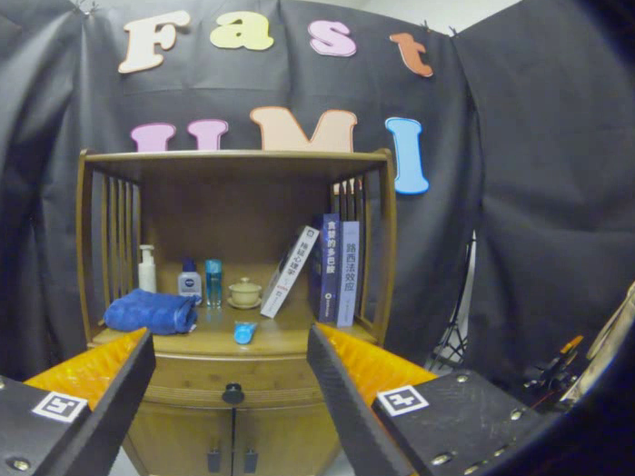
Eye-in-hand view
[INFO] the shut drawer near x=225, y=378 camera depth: 17.6 inches.
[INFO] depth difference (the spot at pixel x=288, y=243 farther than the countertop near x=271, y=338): 11.1 inches.
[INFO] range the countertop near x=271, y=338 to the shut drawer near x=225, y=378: 5.2 inches.
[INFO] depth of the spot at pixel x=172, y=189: 29.0 inches.
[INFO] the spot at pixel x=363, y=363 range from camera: 4.5 inches.
